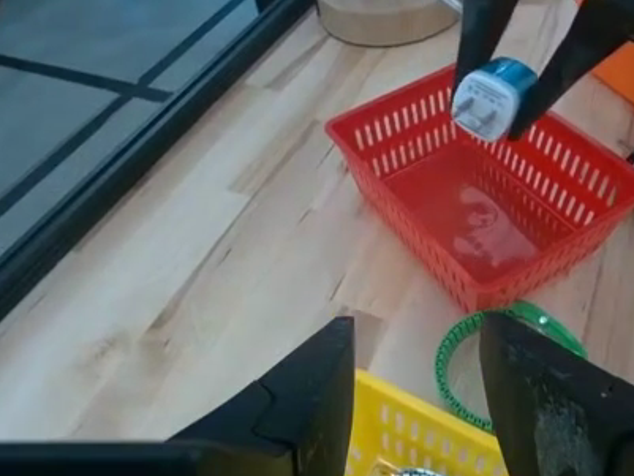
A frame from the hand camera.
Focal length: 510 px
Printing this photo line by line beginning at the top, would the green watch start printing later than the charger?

yes

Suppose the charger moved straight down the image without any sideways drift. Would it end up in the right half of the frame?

yes

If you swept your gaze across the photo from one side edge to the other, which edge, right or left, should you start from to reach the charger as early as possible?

right

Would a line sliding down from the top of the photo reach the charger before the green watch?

yes

